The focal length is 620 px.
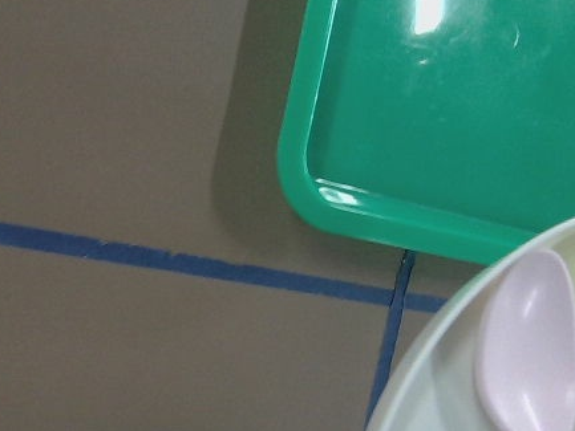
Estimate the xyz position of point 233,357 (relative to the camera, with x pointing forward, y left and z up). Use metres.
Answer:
(0.317, 0.028, -0.074)

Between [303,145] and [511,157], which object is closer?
[303,145]

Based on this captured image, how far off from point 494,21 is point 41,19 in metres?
0.24

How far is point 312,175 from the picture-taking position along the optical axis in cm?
32.1

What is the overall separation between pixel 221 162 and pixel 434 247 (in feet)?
0.40

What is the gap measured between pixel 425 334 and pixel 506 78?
0.796ft

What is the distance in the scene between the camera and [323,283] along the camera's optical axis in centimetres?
33.3

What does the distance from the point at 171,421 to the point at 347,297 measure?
0.11 meters

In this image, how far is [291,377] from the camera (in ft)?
1.08

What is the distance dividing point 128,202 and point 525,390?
19.4 centimetres

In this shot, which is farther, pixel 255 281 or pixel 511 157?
pixel 511 157

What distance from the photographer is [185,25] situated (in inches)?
11.69

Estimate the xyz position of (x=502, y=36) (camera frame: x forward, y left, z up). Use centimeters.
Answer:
(36.2, -12.5, 10.4)

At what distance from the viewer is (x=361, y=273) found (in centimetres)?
34.1

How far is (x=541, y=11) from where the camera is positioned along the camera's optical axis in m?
0.37

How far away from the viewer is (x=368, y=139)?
0.33 meters

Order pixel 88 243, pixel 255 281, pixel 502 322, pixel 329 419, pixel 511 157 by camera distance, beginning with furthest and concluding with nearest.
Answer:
pixel 511 157
pixel 329 419
pixel 255 281
pixel 88 243
pixel 502 322

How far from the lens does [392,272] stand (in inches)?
13.75

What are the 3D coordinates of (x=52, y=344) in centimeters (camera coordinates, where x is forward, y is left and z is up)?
(28.3, 10.8, -5.9)

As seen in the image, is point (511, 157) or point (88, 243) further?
point (511, 157)

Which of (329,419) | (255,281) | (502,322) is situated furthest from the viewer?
(329,419)

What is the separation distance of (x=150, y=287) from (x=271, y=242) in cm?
6.5

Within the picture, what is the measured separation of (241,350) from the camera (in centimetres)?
31.8
